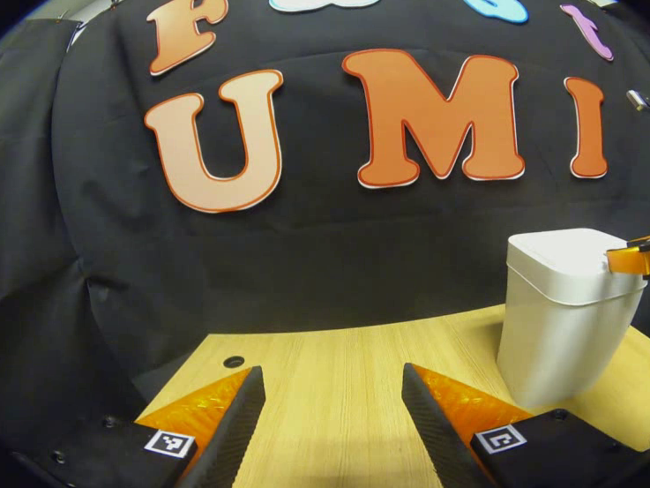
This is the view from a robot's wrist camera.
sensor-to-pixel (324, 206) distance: 54 cm
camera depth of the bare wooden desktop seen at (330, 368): 56 cm
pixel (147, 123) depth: 47 cm
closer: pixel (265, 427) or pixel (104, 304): Pixel (265, 427)
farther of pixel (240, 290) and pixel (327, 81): Pixel (240, 290)
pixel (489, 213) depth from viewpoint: 54 cm
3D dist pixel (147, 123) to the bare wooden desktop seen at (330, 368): 72 cm
